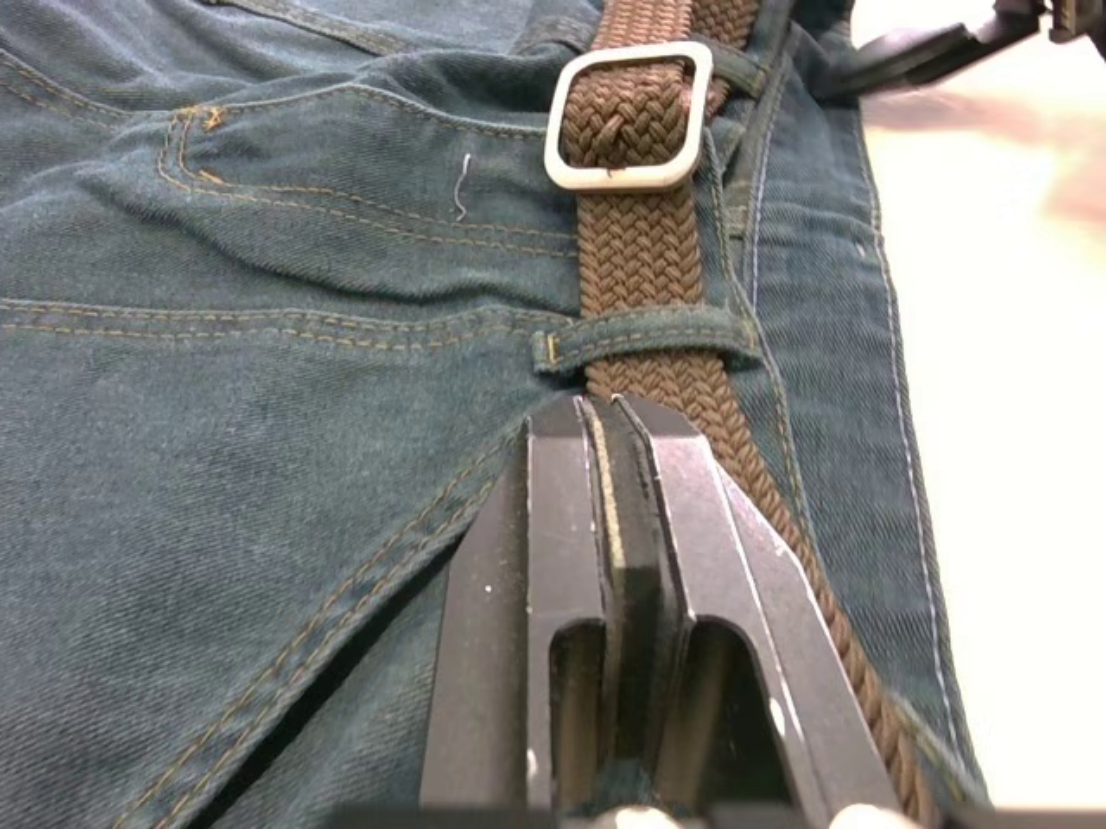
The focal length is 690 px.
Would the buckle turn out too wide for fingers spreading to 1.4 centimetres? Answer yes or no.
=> yes
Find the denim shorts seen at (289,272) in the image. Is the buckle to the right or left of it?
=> right
